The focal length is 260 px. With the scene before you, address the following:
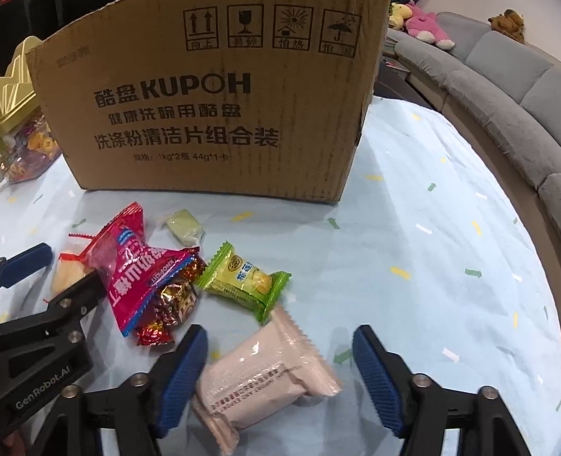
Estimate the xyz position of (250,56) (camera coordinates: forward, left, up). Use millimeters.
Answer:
(105, 14, 84)

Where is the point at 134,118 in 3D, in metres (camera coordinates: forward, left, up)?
(0.134, 0.091, 0.072)

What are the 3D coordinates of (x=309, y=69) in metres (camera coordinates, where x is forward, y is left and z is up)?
(0.109, -0.014, 0.078)

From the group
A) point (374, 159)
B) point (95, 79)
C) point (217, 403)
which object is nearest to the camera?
point (217, 403)

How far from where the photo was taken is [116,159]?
0.531ft

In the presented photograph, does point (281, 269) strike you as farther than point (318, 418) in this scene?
Yes

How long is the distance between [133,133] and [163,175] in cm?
4.1

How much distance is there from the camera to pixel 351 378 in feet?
0.367

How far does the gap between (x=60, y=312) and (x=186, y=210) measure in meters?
0.104

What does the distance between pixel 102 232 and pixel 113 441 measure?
125mm

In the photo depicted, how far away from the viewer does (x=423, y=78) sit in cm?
110.0

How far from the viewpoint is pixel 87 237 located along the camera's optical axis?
158 millimetres

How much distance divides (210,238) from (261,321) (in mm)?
65

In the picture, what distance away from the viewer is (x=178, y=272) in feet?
0.420

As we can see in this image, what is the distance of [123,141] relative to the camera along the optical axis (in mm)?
148

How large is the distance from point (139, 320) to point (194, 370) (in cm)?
4.3

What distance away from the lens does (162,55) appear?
103mm

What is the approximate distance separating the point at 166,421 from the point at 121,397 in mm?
17

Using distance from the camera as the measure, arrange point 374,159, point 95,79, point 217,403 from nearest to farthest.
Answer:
1. point 217,403
2. point 95,79
3. point 374,159

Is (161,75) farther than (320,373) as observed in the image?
Yes

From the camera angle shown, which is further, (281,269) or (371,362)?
(281,269)

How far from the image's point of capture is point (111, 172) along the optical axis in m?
0.172

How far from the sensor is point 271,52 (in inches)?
4.06
